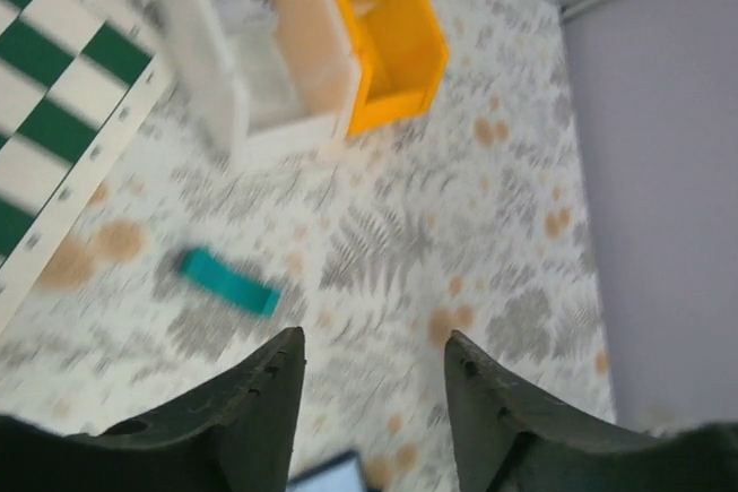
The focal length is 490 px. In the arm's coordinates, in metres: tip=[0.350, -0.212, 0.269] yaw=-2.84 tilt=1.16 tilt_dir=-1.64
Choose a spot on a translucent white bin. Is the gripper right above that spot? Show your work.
Translucent white bin: at (271, 79)
Spot straight below the gripper: (146, 344)
Error right in the picture ≈ 0.085 m
Error up in the picture ≈ 0.233 m
Picture right, in the arm's axes = (cos(yaw), sin(yaw)) = (cos(-2.84), sin(-2.84)) = (-0.955, -0.297)
Picture up, in the arm's axes = (-sin(yaw), cos(yaw)) = (0.297, -0.955)
Move = error right * picture right + error up * picture up = 0.085 * (-0.955, -0.297) + 0.233 * (0.297, -0.955) = (-0.012, -0.248) m
Target = tip + move = (0.350, -0.212) + (-0.012, -0.248) = (0.338, -0.460) m
Length of the move = sqrt((-0.012)^2 + (-0.248)^2) = 0.248 m
Lined up (within 0.02 m)? 0.248 >= 0.02, so no
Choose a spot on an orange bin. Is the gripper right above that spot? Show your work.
Orange bin: at (394, 33)
Spot straight below the gripper: (146, 344)
Error right in the picture ≈ 0.203 m
Error up in the picture ≈ 0.314 m
Picture right, in the arm's axes = (cos(yaw), sin(yaw)) = (cos(-2.84), sin(-2.84)) = (-0.955, -0.297)
Picture up, in the arm's axes = (-sin(yaw), cos(yaw)) = (0.297, -0.955)
Move = error right * picture right + error up * picture up = 0.203 * (-0.955, -0.297) + 0.314 * (0.297, -0.955) = (-0.101, -0.360) m
Target = tip + move = (0.350, -0.212) + (-0.101, -0.360) = (0.249, -0.572) m
Length of the move = sqrt((-0.101)^2 + (-0.360)^2) = 0.374 m
Lined up (within 0.02 m)? 0.374 >= 0.02, so no
